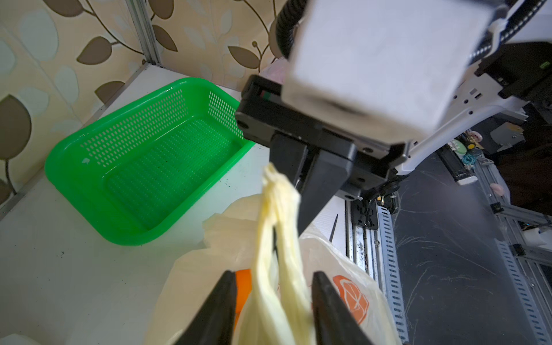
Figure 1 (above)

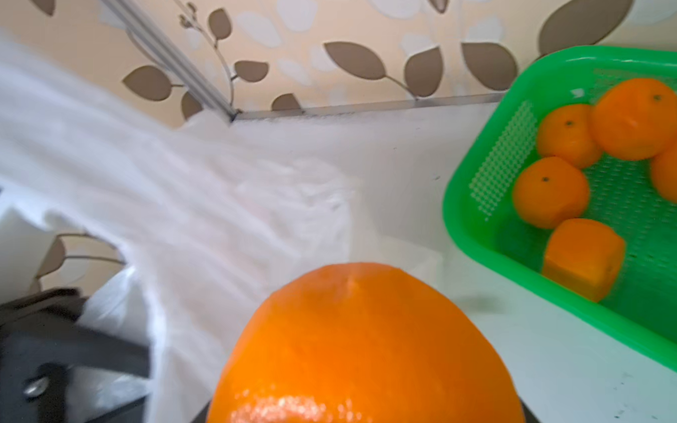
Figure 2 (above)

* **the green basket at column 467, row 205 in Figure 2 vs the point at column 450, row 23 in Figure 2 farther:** The point at column 450, row 23 in Figure 2
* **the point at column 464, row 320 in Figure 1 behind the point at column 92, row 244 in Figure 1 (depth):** 6 cm
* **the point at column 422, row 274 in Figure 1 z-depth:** 47 cm
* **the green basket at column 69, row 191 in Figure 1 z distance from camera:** 33 cm
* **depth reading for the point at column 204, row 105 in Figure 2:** 83 cm
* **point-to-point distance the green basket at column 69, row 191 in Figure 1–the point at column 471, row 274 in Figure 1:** 91 cm
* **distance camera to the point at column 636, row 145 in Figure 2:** 31 cm
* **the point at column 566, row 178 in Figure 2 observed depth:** 35 cm
